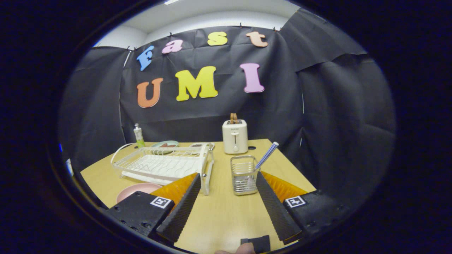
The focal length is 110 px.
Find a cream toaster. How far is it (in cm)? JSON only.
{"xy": [235, 136], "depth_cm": 54.3}
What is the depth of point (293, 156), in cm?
94.1
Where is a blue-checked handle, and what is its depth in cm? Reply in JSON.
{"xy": [266, 155], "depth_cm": 23.8}
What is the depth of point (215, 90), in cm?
83.9
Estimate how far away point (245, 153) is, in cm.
56.4
